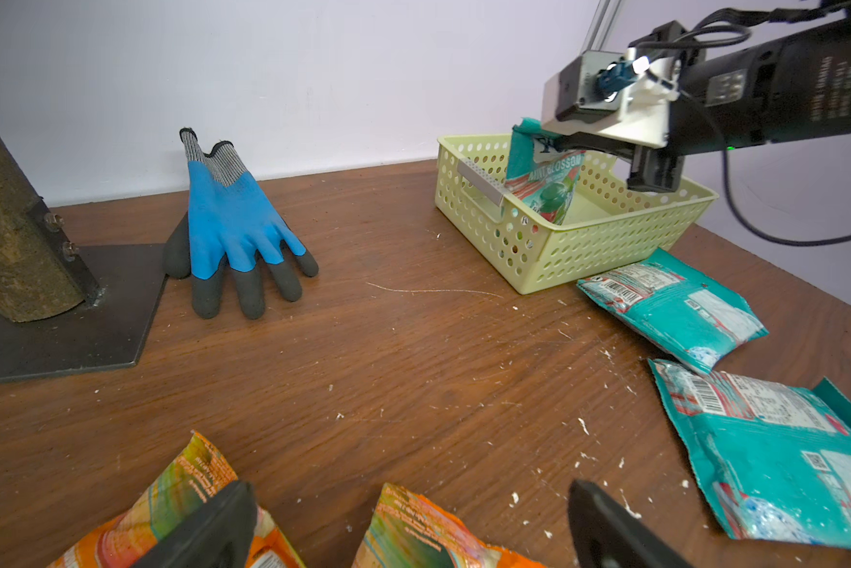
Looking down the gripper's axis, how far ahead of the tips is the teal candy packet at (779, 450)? 10.4 cm
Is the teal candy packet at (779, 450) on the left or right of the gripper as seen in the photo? right
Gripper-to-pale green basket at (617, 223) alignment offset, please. 21.2 cm to the right and 0.6 cm up
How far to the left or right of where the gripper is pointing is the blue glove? 17.0 cm to the left
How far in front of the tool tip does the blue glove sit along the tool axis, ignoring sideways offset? 25.4 cm
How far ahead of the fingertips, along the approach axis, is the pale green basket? 26.4 cm
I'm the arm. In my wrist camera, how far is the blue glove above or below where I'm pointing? 0.5 cm up
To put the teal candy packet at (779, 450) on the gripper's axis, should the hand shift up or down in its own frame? down
